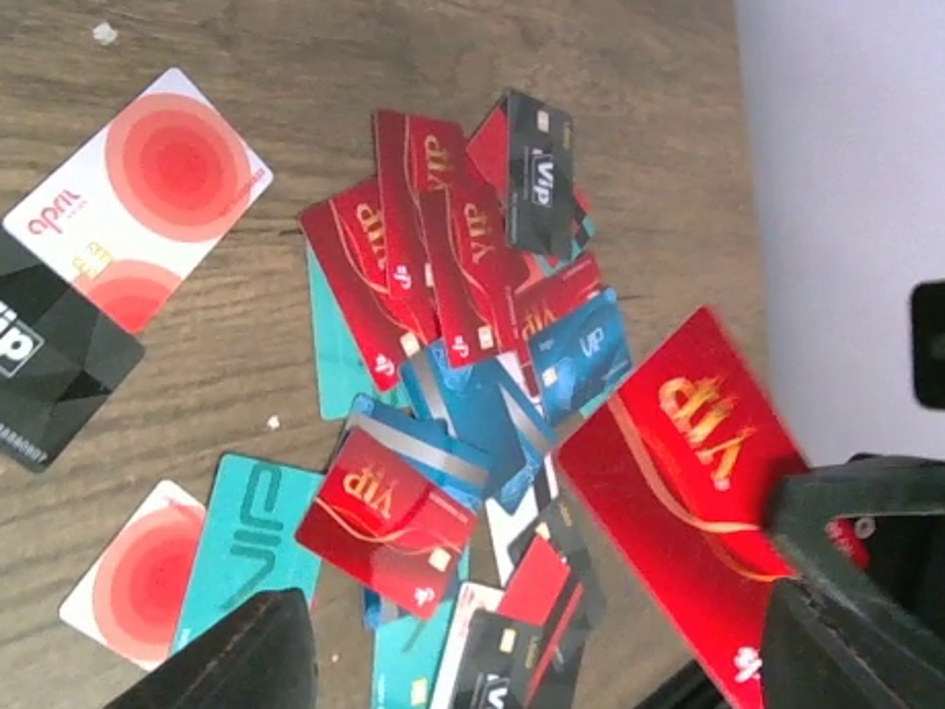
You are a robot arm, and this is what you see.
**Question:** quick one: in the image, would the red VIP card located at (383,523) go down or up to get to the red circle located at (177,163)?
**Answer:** Up.

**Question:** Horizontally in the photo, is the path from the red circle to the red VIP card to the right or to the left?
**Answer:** Right.

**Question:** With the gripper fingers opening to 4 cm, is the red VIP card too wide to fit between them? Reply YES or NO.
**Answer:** YES.

